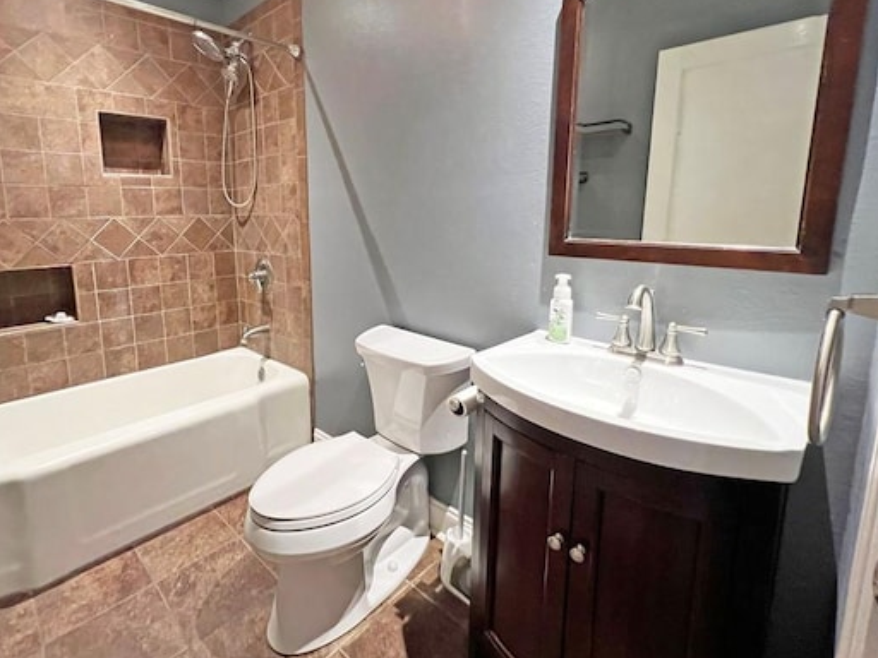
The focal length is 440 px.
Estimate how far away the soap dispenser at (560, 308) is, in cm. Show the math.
Edges: (563, 273), (558, 342)
Real size ≈ 19.0 cm
Apparent size = √((563 - 558)² + (342 - 273)²) = 69 px
Depth = focal length × real size / apparent size = 440 × 19.0 / 69 = 121.2 cm
